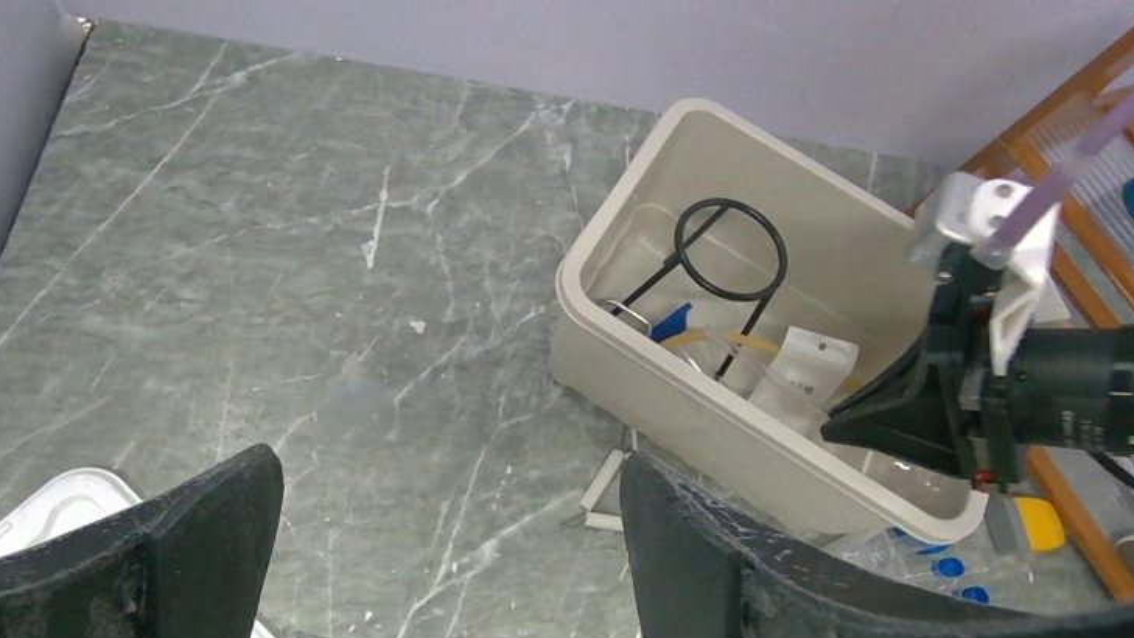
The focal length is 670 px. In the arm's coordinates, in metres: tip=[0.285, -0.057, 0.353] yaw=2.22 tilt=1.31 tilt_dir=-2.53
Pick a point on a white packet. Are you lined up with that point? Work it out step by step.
White packet: pixel (811, 366)
Spot straight below the gripper: (383, 603)
Error right in the image ~ 0.305 m
Error up in the image ~ 0.172 m
Image right, in the arm's axes = (cos(yaw), sin(yaw)) = (cos(2.22), sin(2.22)) = (-0.605, 0.797)
Image up, in the arm's axes = (-sin(yaw), cos(yaw)) = (-0.797, -0.605)
Move = error right * image right + error up * image up = 0.305 * (-0.605, 0.797) + 0.172 * (-0.797, -0.605) = (-0.322, 0.139) m
New position = tip + move = (0.285, -0.057) + (-0.322, 0.139) = (-0.037, 0.082) m
Distance to move = sqrt((-0.322)**2 + 0.139**2) = 0.351 m
Lined up (within 0.02 m)? 0.351 >= 0.02, so no
